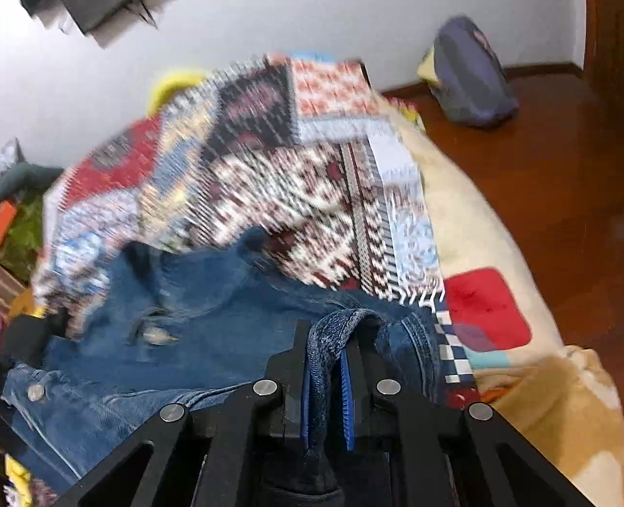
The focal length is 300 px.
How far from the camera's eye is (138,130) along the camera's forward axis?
52.7cm

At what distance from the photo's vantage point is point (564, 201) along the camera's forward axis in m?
0.708

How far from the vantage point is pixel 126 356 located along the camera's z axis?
0.241 meters

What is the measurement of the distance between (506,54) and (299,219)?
5.078 feet

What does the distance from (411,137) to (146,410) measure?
0.414 metres

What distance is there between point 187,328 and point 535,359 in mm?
300

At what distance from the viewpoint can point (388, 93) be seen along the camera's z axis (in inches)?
48.16

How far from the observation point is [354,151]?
0.351 metres

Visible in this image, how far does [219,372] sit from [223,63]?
1.244m

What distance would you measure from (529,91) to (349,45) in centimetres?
91.4

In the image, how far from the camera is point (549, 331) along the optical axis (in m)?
0.215

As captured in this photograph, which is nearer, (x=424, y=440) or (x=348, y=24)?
(x=424, y=440)

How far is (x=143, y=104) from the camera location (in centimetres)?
109.0

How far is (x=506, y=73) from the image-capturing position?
1081mm

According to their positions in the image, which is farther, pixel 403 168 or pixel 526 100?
pixel 526 100

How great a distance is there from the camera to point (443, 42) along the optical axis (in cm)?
89.7

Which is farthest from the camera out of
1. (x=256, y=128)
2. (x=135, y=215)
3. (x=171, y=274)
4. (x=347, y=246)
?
(x=135, y=215)

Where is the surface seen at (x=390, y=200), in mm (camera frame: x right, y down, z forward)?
(87, -59, 321)

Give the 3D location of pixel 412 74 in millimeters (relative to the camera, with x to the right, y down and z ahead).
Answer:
(463, -838, 1147)

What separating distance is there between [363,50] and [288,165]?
1.062 metres

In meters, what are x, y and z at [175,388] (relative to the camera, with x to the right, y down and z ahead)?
(-0.115, 0.112, 0.212)

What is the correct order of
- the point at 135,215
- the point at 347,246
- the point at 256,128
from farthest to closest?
1. the point at 135,215
2. the point at 256,128
3. the point at 347,246

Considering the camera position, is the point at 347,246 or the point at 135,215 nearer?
the point at 347,246
